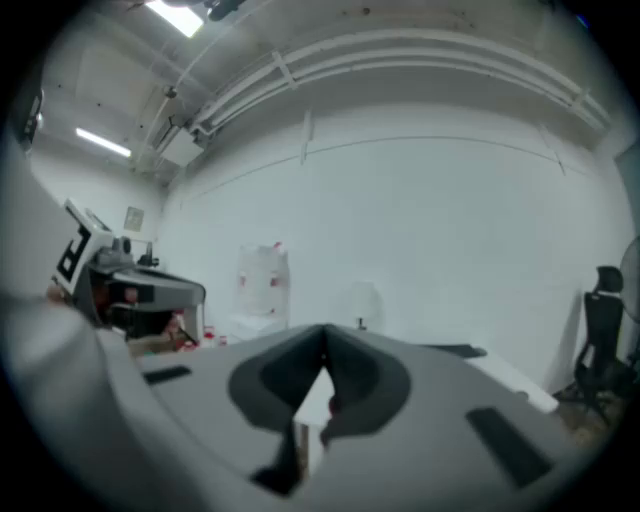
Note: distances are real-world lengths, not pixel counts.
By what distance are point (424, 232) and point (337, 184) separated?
669 mm

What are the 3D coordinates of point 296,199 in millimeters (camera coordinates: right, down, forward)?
(-207, -411, 1158)

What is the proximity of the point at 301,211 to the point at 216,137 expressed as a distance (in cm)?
275.0

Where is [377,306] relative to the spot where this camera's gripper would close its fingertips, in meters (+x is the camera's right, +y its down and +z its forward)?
(0.331, 0.274, 0.718)

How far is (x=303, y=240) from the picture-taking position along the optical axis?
1077 mm

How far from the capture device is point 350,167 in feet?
3.348

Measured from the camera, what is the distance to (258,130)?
1.647 m

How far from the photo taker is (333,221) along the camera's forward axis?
1010mm

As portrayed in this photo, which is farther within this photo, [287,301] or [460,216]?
[287,301]

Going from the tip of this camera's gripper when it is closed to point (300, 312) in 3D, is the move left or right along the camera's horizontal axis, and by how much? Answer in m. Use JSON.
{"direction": "left", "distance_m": 0.146}

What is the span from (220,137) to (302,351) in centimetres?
356.2

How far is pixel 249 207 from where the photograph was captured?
137.5cm

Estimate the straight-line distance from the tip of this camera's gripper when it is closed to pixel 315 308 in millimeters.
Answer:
925

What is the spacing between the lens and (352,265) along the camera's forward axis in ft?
3.016

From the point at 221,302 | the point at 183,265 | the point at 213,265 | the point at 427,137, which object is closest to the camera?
the point at 427,137

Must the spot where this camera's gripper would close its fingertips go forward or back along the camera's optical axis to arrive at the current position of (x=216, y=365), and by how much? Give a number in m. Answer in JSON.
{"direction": "back", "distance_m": 0.063}

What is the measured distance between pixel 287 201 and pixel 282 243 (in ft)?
1.162

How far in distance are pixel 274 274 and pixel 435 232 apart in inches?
40.99

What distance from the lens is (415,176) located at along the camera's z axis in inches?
32.84

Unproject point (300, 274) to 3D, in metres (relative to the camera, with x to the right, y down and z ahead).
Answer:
(-0.154, 0.167, 1.047)

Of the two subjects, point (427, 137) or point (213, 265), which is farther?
point (213, 265)

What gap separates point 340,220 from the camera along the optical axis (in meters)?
0.992

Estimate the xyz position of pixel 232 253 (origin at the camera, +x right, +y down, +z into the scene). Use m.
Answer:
(-0.898, 0.026, 1.374)

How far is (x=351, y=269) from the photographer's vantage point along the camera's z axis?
36.12 inches

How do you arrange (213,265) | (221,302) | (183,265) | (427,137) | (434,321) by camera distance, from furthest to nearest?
(183,265)
(213,265)
(221,302)
(427,137)
(434,321)

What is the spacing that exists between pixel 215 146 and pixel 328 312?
136.25 inches

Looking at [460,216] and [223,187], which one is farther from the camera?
[223,187]
